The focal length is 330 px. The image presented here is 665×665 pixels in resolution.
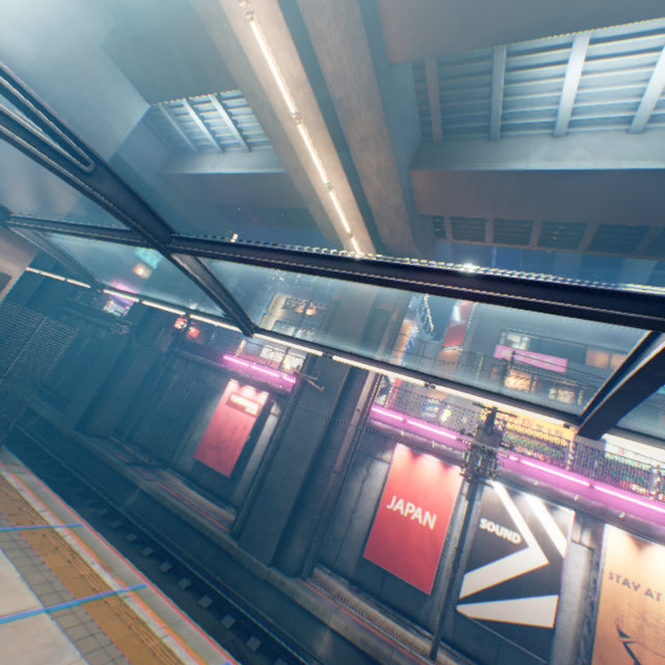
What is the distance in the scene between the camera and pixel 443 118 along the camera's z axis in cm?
1082

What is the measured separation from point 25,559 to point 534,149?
16.7 m

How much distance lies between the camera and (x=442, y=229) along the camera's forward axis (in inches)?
626

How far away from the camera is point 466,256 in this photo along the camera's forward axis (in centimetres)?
4262

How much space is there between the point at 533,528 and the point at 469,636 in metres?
4.22

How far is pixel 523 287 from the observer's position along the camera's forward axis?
136 inches

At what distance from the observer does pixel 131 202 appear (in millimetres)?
5340

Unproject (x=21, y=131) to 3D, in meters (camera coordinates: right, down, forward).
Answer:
(-3.82, -2.47, 4.08)

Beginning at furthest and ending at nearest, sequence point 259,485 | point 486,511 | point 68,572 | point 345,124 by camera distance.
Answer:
point 259,485 → point 486,511 → point 345,124 → point 68,572

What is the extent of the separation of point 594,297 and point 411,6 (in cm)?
804

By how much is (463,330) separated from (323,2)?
23.9 meters

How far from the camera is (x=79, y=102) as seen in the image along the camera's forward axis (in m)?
11.4

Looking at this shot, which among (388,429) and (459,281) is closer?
(459,281)

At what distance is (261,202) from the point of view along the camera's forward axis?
1650 centimetres

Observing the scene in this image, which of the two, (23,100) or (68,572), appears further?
(68,572)

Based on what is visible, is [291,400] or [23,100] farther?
[291,400]

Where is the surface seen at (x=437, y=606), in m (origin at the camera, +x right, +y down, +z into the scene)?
(3.75, 9.73, 11.82)

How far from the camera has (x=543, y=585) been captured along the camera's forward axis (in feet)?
34.7

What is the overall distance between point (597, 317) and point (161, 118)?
1972 centimetres

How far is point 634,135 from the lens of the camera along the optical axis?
8969 millimetres

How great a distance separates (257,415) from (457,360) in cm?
1676

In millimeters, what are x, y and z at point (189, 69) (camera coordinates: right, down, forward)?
(-4740, -8739, 11031)

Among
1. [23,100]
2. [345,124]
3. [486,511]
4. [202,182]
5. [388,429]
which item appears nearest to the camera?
[23,100]
